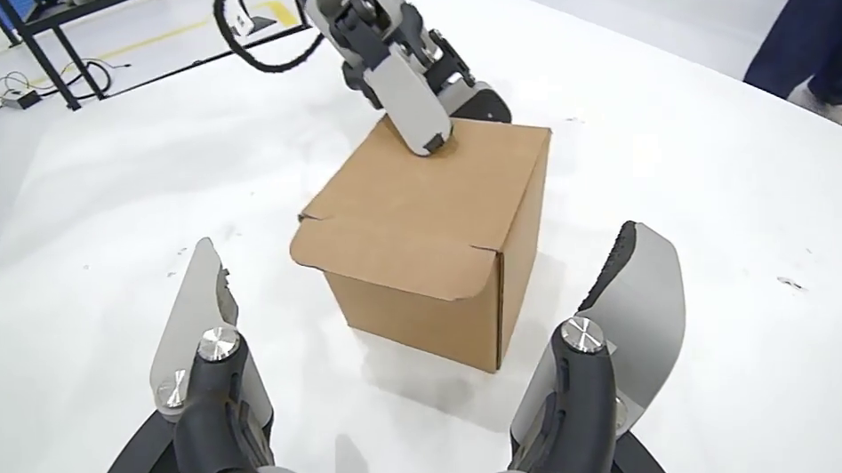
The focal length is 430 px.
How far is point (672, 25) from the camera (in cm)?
179.5
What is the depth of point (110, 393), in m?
0.229
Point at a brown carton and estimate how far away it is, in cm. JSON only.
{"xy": [423, 252], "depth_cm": 15.9}
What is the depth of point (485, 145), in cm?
19.5
